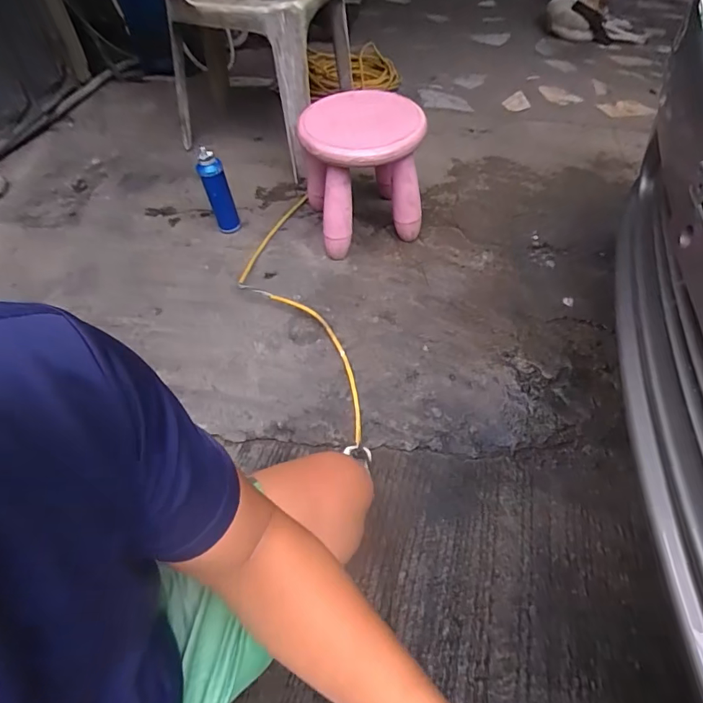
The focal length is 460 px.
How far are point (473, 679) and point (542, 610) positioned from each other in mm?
157

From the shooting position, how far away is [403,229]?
117.6 centimetres

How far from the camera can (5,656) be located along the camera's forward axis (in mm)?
217

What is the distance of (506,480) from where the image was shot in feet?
2.944

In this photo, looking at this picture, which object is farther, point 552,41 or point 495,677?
point 552,41

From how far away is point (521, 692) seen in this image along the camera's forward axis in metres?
0.692

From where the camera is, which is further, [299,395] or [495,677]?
[299,395]

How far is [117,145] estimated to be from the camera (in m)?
1.603

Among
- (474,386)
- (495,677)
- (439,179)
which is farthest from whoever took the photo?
(439,179)

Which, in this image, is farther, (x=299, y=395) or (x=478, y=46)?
(x=478, y=46)

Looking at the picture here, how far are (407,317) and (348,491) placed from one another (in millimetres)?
477

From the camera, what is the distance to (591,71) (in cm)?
187.4

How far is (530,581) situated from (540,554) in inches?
1.95

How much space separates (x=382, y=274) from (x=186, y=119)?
0.929 m

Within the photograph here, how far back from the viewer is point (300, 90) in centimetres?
127.3

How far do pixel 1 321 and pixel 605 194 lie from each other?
55.89 inches

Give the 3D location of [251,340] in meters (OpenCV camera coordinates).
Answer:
(-0.238, -0.027, 1.093)

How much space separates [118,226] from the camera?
4.419 ft

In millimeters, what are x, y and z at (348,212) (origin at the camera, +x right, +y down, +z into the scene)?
(-7, -333, 1104)

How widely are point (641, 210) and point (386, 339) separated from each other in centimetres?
53.3

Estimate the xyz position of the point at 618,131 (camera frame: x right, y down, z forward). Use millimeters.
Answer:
(868, -713, 1493)

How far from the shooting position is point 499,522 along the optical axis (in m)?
0.851

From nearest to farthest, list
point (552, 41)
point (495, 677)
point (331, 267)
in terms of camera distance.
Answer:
1. point (495, 677)
2. point (331, 267)
3. point (552, 41)
